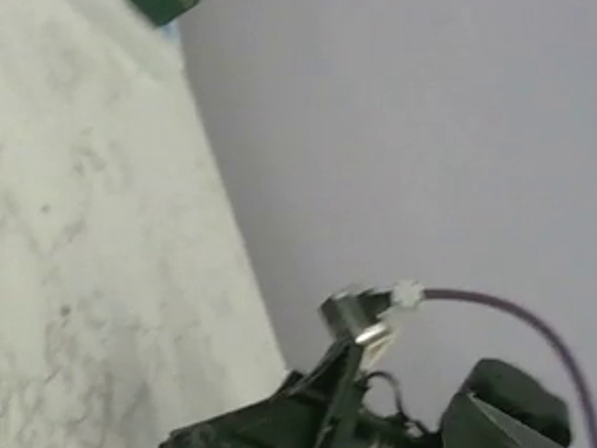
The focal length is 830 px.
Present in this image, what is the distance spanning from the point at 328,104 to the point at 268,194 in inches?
4.96

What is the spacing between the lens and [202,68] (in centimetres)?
105.8

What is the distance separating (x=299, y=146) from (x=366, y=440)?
535mm

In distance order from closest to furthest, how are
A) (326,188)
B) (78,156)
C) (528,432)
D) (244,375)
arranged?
(528,432)
(78,156)
(244,375)
(326,188)

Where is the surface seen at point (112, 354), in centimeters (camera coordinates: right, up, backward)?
(-14.4, -10.0, -61.9)

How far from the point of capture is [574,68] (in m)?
0.878

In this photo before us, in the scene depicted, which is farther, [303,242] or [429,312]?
[303,242]

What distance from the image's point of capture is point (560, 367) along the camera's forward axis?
2.780 ft

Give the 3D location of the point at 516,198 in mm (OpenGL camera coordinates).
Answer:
(222, 24, -886)

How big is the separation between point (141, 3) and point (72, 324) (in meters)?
0.401

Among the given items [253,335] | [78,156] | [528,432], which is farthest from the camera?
[253,335]

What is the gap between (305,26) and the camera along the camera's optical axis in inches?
39.67

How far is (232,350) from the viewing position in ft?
2.630

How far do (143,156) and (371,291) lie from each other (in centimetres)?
32.9

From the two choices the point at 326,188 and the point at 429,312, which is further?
the point at 326,188

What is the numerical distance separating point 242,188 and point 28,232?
445 millimetres

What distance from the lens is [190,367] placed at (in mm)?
715

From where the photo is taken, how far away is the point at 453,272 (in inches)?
35.58

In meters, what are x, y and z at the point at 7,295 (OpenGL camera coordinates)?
(-0.196, -0.048, -0.537)

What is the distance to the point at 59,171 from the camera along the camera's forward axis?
2.165 feet

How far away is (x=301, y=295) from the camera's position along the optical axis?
966 millimetres

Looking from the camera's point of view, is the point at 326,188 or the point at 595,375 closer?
the point at 595,375

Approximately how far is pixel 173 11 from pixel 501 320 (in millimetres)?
467
